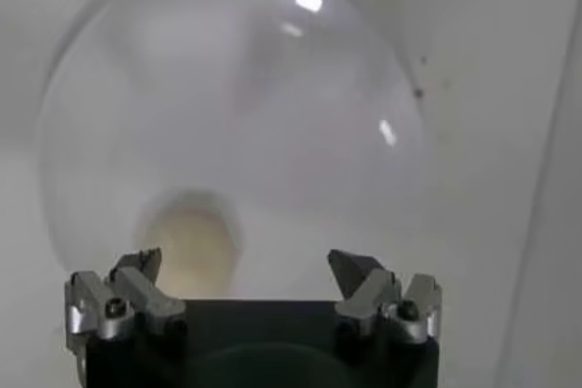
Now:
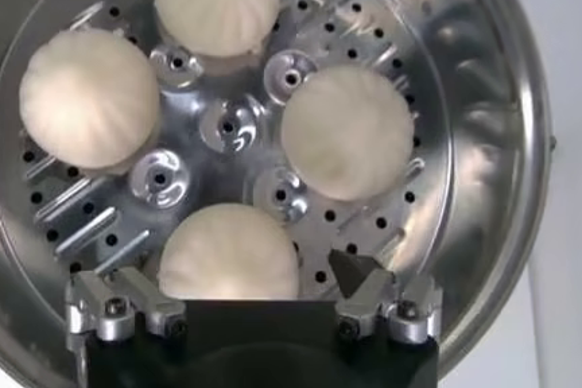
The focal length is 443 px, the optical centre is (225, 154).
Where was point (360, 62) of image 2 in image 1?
out of view
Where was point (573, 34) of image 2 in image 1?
out of view
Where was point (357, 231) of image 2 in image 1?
out of view
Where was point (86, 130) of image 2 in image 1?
out of view
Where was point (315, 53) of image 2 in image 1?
out of view
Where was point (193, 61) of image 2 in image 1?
out of view
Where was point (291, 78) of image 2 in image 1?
out of view
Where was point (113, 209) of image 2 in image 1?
out of view
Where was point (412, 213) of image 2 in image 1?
out of view
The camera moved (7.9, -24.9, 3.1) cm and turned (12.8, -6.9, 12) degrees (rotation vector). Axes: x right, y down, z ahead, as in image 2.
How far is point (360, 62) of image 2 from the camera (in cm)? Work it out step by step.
Same point in image 1: out of view, so can't triangulate
Depth: about 28.5 cm
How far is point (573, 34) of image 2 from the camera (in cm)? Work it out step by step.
Same point in image 1: out of view, so can't triangulate
Depth: about 45.8 cm
